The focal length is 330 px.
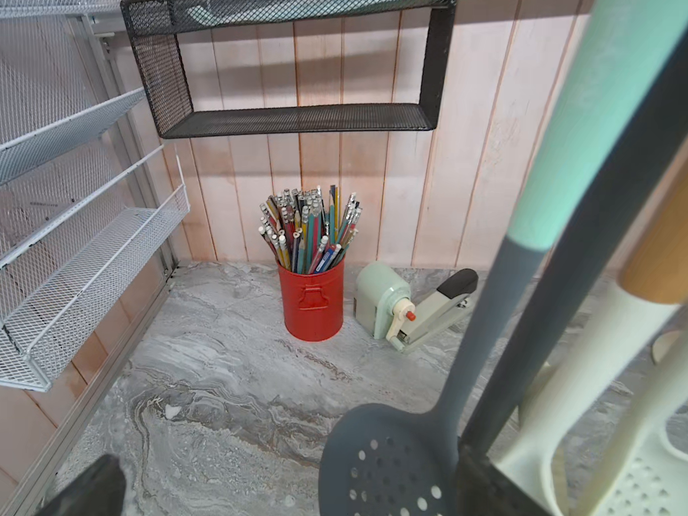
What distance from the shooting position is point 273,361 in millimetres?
436

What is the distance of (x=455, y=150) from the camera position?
0.540 m

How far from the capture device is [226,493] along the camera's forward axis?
1.018 ft

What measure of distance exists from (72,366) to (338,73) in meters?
0.539

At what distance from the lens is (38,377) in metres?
0.232

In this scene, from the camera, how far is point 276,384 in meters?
0.409

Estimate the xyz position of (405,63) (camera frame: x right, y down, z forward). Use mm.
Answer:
(77, -242, 480)

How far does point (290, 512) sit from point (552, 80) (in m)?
0.579

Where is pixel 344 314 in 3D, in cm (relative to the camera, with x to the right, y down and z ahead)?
(-0.4, 8.1, 50.8)

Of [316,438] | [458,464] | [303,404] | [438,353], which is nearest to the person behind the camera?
[458,464]

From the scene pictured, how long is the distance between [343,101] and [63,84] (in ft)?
1.197

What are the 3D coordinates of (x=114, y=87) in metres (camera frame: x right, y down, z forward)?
(-0.323, -0.225, 0.434)

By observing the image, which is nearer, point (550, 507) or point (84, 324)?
point (550, 507)

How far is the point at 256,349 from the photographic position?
45.0 cm

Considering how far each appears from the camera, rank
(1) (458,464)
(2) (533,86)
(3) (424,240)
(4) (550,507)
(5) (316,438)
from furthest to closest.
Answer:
(3) (424,240), (2) (533,86), (5) (316,438), (4) (550,507), (1) (458,464)

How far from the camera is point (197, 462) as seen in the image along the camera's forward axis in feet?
1.081

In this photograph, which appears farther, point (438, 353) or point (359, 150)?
point (359, 150)

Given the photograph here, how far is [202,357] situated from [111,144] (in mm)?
320

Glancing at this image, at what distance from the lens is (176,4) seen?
0.311 meters

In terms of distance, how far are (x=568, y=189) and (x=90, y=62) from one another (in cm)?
53.6

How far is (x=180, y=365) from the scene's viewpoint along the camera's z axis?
1.390ft

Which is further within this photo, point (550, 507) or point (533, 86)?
point (533, 86)

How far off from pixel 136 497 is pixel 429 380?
349 millimetres
